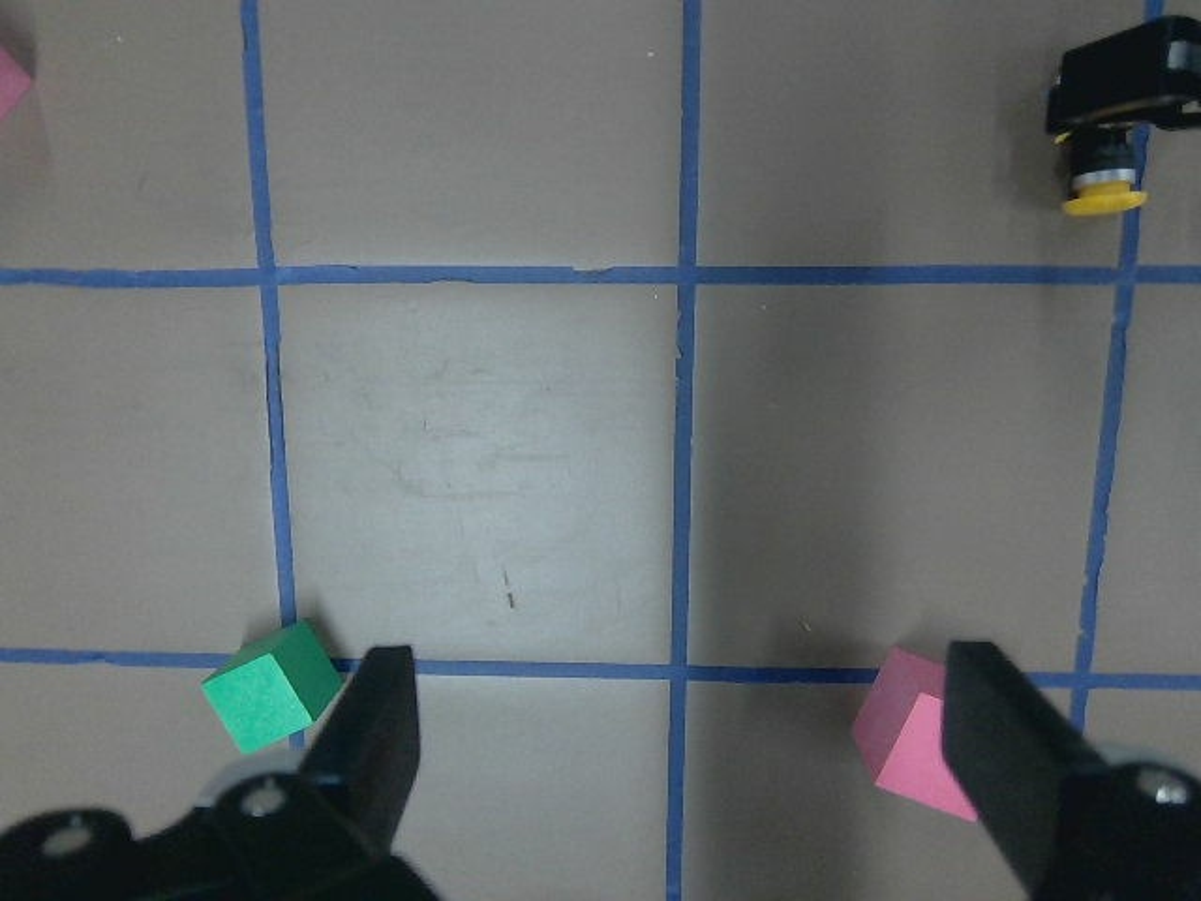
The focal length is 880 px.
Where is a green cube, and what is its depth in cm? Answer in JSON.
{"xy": [273, 689], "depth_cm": 49.8}
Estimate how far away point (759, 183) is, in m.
0.481
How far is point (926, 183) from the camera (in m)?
0.478
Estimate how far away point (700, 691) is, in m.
0.537
